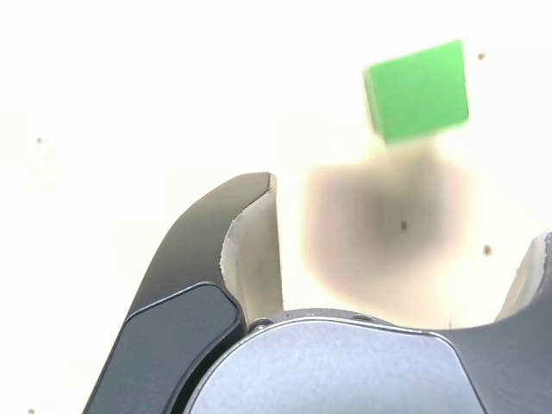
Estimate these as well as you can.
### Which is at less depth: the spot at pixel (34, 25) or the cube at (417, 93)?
cube at (417, 93)

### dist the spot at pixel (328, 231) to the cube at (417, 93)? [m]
0.108

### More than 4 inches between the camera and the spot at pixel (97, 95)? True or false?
true

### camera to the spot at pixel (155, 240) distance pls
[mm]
259

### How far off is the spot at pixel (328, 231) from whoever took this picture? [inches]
9.3

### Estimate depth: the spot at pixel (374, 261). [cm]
23.9

